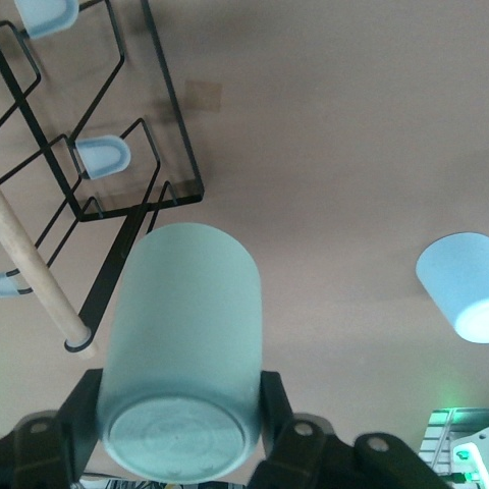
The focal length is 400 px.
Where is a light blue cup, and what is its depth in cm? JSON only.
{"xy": [180, 423], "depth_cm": 12.6}
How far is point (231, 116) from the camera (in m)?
0.329
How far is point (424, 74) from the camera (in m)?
0.297
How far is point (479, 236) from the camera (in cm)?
37.5
